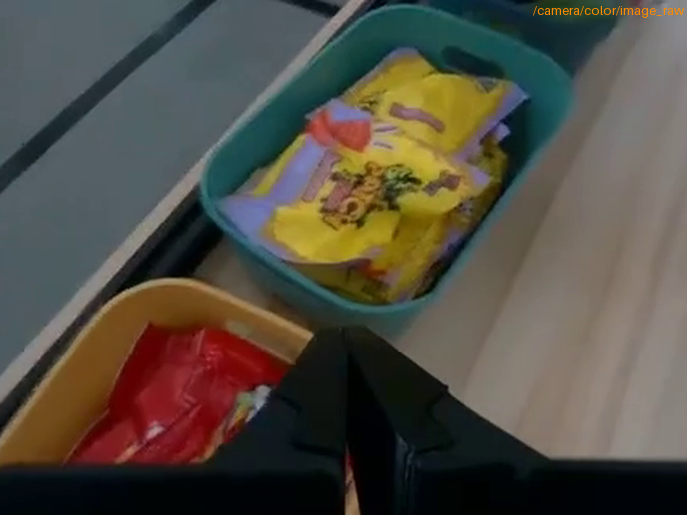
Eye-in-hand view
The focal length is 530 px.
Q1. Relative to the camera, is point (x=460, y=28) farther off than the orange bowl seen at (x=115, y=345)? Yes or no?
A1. Yes

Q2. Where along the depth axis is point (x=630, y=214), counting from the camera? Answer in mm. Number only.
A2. 272

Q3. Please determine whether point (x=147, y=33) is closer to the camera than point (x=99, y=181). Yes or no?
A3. No

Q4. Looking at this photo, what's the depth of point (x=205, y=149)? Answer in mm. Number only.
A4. 1356

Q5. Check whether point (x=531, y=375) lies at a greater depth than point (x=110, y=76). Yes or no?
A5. No

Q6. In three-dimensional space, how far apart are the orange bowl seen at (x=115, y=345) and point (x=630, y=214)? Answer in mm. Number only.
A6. 245

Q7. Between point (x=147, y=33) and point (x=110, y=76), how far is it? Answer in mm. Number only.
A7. 210

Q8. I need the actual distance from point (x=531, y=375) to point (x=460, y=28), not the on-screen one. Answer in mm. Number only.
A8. 159

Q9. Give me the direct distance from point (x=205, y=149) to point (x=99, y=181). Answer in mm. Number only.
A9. 288

